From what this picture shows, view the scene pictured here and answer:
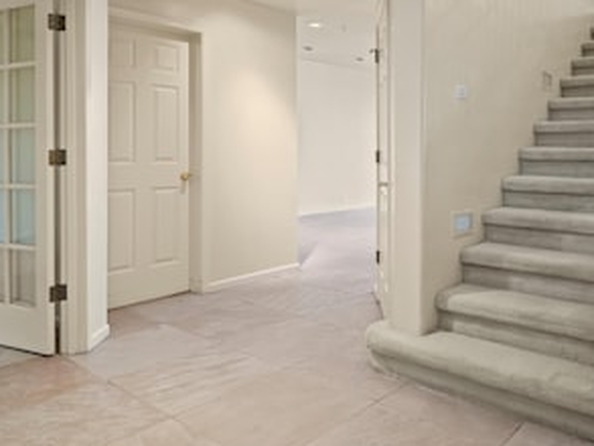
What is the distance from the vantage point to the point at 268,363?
298 cm

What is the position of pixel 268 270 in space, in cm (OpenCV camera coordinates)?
(-20, 41, 498)

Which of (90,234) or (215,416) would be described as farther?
(90,234)

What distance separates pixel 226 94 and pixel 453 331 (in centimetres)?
284

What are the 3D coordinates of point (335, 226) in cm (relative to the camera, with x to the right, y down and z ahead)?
(68, 2, 812)

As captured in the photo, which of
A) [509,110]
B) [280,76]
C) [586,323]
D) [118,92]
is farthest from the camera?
[280,76]

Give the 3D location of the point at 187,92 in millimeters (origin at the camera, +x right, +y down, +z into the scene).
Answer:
(-848, -1101, 4364)

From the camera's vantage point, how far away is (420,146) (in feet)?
8.33

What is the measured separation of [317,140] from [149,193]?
5.47 m

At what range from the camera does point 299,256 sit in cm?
569

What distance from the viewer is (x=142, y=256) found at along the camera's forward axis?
14.1 feet

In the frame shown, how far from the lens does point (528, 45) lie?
3.24 meters

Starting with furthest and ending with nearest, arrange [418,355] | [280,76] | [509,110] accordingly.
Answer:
[280,76]
[509,110]
[418,355]

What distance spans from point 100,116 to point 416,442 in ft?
8.43

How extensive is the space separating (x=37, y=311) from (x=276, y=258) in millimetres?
2057

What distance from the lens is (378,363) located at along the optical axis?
2743 mm

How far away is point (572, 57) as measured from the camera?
12.7ft

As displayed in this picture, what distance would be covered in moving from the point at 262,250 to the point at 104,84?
2.08m

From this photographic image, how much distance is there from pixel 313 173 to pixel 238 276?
493cm

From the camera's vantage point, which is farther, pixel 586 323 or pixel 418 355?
pixel 418 355

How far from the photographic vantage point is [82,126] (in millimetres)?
3191

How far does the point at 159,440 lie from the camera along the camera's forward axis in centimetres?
233

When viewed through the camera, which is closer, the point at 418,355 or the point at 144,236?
the point at 418,355
